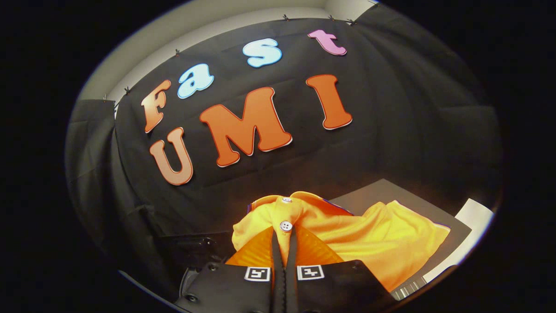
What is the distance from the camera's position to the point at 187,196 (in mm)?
786

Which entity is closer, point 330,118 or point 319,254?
point 319,254

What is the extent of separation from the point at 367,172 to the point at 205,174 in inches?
35.77

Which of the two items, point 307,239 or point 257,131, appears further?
point 257,131

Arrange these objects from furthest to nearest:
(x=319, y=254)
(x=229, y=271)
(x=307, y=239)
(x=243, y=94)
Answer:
1. (x=243, y=94)
2. (x=307, y=239)
3. (x=319, y=254)
4. (x=229, y=271)

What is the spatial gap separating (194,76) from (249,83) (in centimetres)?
39.6

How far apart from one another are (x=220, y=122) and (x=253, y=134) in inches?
7.59

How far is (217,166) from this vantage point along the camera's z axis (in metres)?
0.756

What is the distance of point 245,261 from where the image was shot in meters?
0.073

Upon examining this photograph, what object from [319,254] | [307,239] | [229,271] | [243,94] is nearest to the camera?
[229,271]

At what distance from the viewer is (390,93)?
69.1 cm

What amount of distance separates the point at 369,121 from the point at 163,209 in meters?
1.511

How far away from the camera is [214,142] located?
2.434 ft

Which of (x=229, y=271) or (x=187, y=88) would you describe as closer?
(x=229, y=271)

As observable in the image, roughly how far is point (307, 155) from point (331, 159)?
0.132m

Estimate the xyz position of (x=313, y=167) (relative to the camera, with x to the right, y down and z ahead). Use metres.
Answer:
(0.182, 0.064, 0.753)

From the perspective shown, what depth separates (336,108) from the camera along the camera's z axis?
0.722 metres

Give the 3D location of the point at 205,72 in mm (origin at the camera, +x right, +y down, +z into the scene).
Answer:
(-441, -592, 713)

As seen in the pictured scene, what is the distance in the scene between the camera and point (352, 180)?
76.4 cm

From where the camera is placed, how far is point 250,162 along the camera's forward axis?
0.750 meters

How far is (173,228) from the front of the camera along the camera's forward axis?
31.89 inches

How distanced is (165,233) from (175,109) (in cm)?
101.0

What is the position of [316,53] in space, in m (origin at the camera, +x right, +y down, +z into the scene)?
(0.219, -0.717, 0.683)
